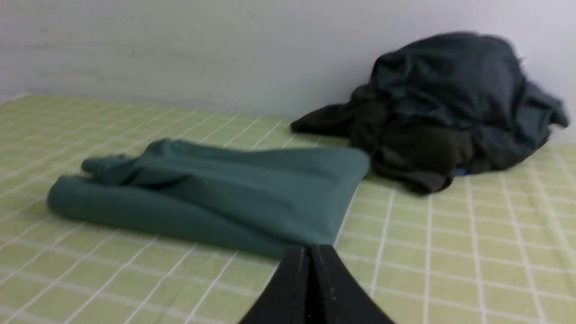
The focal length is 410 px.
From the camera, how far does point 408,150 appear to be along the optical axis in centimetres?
62.7

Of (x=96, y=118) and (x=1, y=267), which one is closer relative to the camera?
(x=1, y=267)

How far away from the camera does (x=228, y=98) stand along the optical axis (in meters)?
0.924

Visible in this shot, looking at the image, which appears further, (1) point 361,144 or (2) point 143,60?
(2) point 143,60

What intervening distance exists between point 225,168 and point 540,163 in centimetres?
52.4

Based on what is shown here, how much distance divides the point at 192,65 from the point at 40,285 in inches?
24.15

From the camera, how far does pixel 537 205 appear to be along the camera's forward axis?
1.828 ft

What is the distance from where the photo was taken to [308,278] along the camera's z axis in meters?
0.096

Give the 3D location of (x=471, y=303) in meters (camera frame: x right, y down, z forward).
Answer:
(0.163, 0.125, 0.383)

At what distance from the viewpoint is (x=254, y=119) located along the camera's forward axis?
0.904m

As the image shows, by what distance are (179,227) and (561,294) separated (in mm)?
400

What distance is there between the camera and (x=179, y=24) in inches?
34.05

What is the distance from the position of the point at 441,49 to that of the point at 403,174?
8.03 inches

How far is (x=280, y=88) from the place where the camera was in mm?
876

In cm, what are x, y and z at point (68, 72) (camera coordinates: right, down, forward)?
(-55.5, -23.6, 99.9)

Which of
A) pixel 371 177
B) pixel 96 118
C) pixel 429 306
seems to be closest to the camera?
pixel 429 306

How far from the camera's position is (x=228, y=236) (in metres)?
0.453

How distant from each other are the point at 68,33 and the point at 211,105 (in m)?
0.369

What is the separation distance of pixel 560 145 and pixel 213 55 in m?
0.709

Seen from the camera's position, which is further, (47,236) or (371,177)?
(371,177)

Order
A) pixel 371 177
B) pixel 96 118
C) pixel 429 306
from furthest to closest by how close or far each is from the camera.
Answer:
1. pixel 96 118
2. pixel 371 177
3. pixel 429 306

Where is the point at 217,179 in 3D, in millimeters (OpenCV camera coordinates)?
(-93, 12, 476)

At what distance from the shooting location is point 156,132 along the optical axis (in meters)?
0.825
